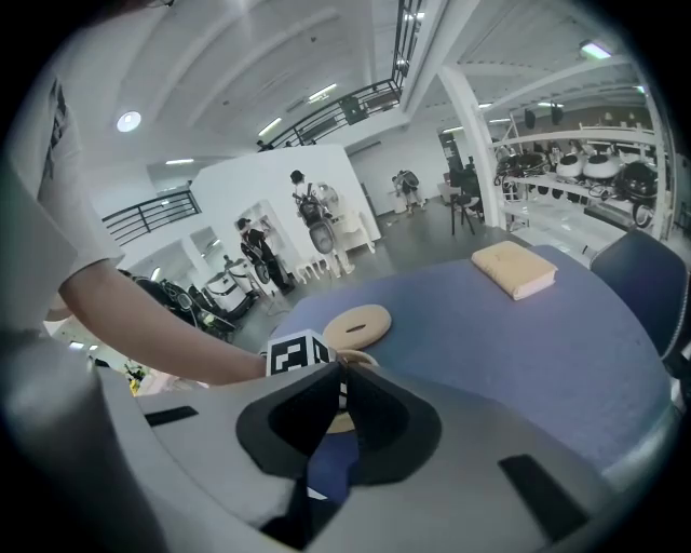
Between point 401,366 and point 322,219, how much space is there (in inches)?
92.38

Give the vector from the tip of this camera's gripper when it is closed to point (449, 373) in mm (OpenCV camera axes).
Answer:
(216, 133, 160)

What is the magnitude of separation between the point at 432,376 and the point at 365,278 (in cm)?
213.7

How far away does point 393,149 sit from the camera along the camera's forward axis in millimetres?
4192

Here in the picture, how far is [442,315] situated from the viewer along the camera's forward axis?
0.39m

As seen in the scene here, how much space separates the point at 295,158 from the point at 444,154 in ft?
15.77

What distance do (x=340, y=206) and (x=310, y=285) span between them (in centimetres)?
167.7

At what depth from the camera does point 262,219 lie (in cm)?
316.2

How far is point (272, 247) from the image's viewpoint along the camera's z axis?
3.46 metres

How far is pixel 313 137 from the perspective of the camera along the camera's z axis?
366.9 cm

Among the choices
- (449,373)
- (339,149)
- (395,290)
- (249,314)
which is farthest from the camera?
(249,314)

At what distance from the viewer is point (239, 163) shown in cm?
270.4

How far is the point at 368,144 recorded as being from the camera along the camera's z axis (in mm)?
3982

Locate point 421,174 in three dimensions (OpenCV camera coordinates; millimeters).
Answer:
(2513, -3471, 4508)

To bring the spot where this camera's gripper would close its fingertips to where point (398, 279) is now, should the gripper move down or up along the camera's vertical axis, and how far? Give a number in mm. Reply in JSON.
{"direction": "up", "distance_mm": 56}

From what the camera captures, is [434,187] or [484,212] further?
[434,187]

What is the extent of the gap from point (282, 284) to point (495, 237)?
3875 mm

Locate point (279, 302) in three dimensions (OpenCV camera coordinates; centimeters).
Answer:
(-128.8, 44.8, 303.4)

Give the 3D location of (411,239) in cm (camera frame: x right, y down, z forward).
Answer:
(124.3, -76.0, 285.3)

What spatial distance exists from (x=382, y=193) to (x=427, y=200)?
1.55 meters

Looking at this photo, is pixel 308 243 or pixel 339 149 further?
pixel 308 243

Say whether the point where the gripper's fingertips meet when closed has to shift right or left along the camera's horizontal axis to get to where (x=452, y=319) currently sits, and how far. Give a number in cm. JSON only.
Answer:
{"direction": "right", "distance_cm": 28.4}

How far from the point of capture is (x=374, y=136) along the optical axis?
3.51 m

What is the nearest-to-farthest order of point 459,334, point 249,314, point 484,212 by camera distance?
point 459,334 → point 484,212 → point 249,314

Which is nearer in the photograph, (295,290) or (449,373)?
(449,373)

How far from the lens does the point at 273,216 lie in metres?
3.24

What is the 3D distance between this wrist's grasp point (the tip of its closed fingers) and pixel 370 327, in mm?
367
